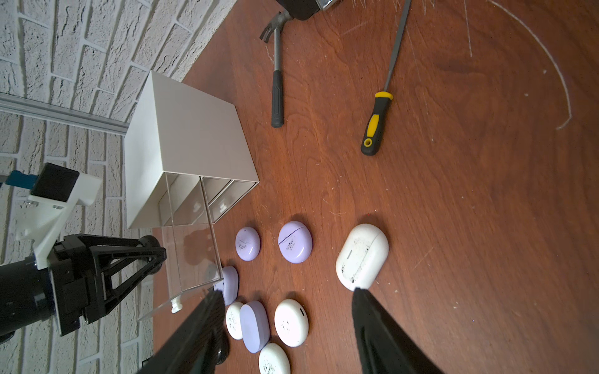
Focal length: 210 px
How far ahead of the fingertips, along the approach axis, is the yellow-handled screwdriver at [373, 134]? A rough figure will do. 15 centimetres
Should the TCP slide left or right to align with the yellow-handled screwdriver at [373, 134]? right
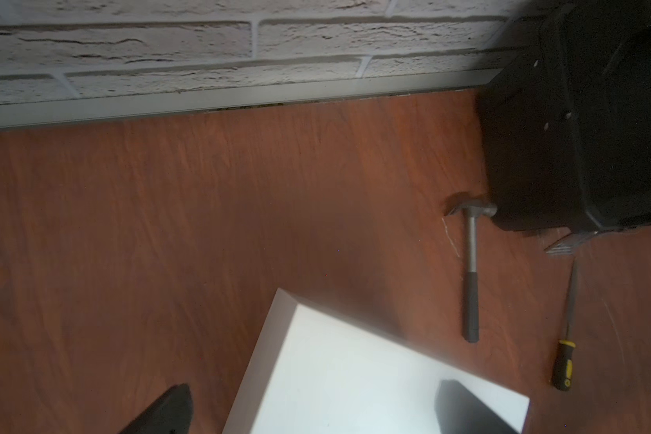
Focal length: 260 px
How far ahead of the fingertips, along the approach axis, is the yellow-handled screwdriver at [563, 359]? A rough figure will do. 18 centimetres
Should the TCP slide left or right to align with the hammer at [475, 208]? right
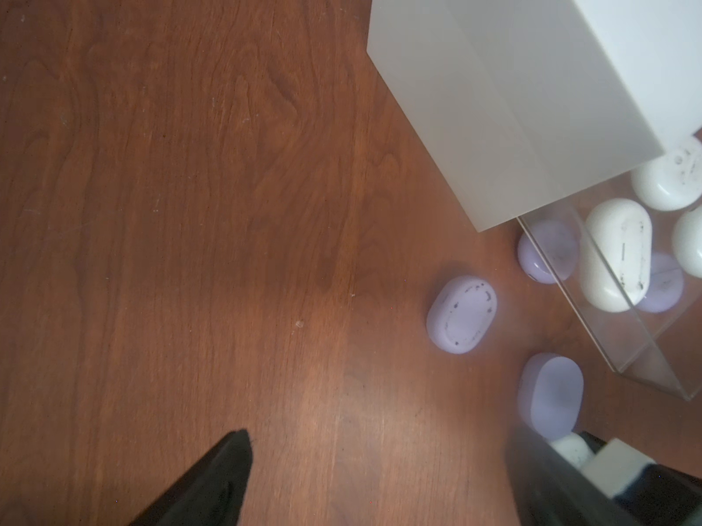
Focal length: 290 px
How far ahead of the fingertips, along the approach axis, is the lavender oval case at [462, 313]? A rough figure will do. 11 centimetres
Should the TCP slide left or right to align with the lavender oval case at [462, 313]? right
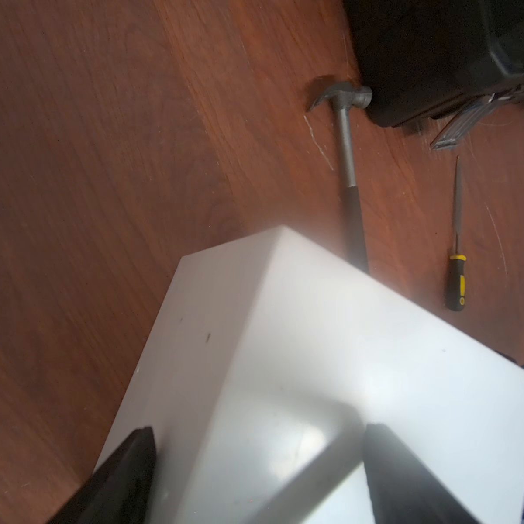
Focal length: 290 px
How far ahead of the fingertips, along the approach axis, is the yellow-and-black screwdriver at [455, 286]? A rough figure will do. 23 centimetres
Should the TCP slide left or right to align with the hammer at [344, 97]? right
